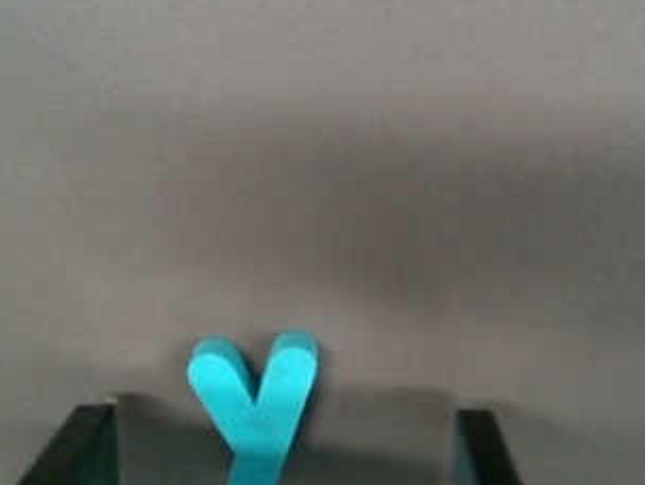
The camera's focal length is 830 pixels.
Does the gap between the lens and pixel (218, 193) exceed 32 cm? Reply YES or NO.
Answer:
NO.
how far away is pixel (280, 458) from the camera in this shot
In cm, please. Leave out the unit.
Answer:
16.0
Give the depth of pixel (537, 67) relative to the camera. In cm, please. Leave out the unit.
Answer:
14.3
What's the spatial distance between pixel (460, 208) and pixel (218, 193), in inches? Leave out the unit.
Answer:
1.7
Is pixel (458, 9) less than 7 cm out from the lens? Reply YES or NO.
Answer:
NO.
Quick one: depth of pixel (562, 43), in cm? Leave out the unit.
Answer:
14.2
